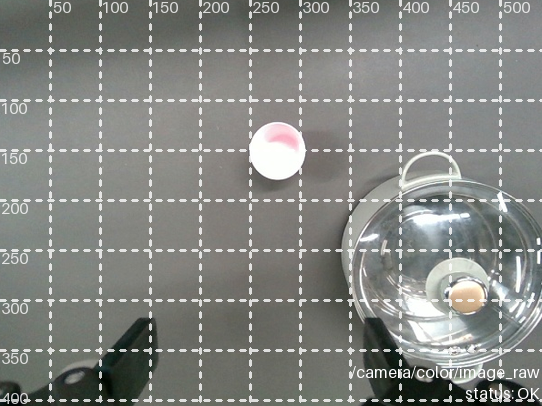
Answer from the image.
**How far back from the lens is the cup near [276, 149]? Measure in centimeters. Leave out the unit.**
52.4

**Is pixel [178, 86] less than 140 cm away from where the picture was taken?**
Yes.

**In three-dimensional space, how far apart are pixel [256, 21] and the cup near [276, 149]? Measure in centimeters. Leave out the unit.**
20.0

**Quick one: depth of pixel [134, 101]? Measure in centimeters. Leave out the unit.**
57.8

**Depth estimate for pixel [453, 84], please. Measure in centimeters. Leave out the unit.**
51.5

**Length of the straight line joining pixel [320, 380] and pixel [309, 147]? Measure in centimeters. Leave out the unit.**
40.6

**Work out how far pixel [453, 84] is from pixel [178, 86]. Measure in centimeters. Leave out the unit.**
42.1

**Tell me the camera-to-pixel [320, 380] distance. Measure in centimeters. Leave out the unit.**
61.2

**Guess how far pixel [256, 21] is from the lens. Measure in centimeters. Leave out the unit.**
53.6

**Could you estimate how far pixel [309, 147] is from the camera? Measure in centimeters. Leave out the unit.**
55.6

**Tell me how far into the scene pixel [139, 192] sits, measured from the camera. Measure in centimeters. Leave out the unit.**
60.1

